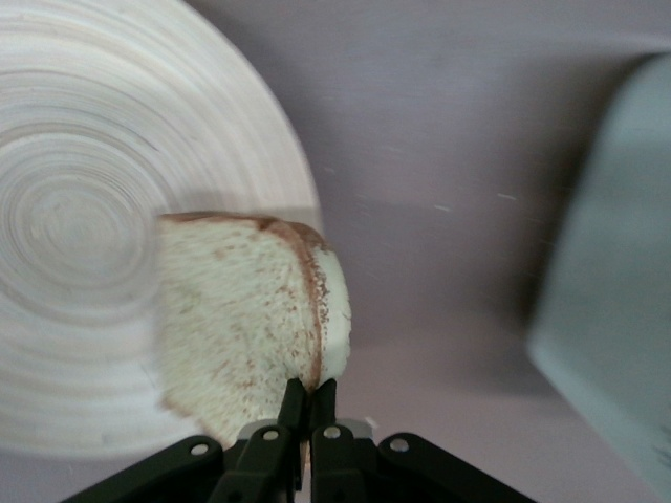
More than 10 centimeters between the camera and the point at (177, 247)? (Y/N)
Y.

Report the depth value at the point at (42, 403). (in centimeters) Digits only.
28.6

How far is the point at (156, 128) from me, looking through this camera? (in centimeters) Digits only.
22.7

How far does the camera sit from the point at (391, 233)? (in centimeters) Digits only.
28.2

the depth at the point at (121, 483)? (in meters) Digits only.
0.095

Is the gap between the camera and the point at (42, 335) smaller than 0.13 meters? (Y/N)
N.

